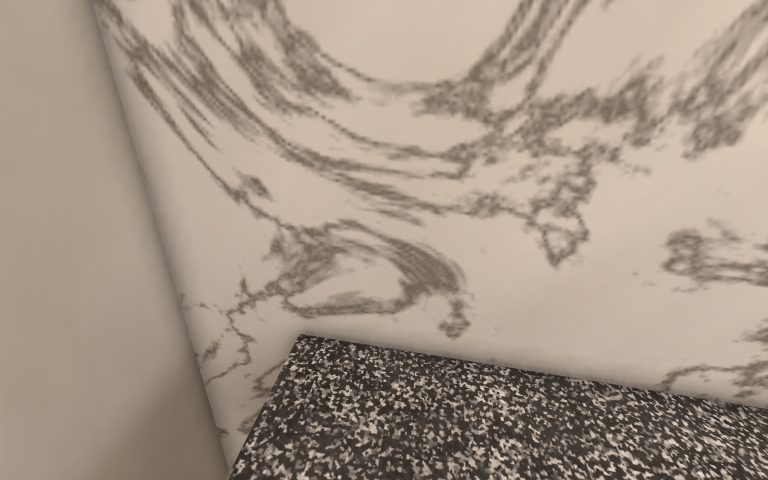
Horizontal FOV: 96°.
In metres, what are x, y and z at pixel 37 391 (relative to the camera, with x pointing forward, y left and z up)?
(0.323, 0.324, -0.142)

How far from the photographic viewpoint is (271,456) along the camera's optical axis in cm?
34.9

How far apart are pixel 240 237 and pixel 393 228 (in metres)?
0.195

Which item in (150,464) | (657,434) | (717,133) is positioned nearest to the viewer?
(717,133)

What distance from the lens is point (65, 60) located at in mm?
310

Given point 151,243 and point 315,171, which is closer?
point 315,171

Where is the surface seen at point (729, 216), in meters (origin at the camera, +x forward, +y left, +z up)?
(0.334, -0.335, 0.023)

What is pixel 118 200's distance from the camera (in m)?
0.382

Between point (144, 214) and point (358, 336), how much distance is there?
0.313 meters

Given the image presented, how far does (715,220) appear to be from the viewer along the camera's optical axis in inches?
13.31

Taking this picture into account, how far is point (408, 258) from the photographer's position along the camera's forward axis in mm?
412

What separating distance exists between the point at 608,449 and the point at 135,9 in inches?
25.88

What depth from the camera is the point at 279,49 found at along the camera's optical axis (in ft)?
1.057

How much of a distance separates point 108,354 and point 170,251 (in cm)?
13.7

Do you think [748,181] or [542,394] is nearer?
[748,181]

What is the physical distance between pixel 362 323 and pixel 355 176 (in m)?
0.209

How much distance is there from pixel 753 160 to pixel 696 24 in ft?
0.446

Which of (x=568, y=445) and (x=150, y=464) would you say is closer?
(x=568, y=445)

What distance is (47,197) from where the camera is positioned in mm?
310

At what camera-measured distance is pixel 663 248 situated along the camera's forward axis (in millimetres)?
359

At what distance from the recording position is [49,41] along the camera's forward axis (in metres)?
0.295

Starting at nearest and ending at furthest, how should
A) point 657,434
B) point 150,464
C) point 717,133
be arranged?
1. point 717,133
2. point 657,434
3. point 150,464

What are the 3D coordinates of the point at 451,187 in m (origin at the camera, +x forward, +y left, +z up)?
(0.362, -0.071, 0.055)
